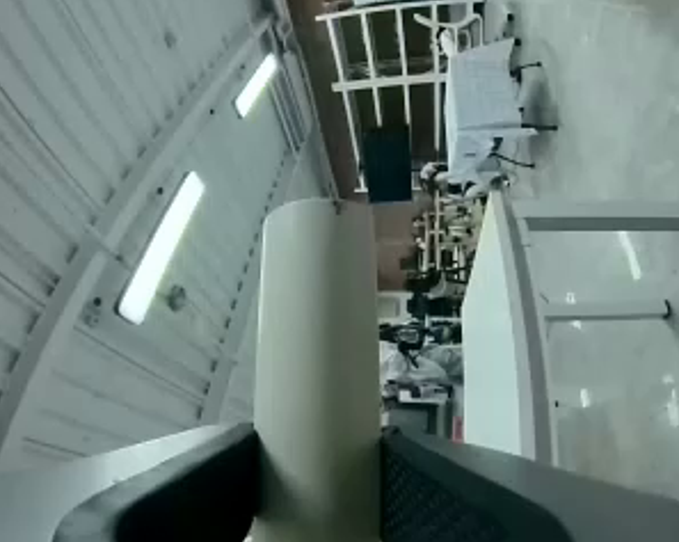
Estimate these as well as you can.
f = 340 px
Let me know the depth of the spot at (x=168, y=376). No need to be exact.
The spot at (x=168, y=376) is at a depth of 2.60 m.

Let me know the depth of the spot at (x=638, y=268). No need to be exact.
The spot at (x=638, y=268) is at a depth of 1.20 m.

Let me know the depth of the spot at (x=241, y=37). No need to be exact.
The spot at (x=241, y=37) is at a depth of 3.40 m.

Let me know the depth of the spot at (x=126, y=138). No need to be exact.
The spot at (x=126, y=138) is at a depth of 2.08 m.

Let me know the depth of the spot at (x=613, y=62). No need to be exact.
The spot at (x=613, y=62) is at a depth of 1.13 m.

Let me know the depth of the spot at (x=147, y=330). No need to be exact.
The spot at (x=147, y=330) is at a depth of 2.38 m.

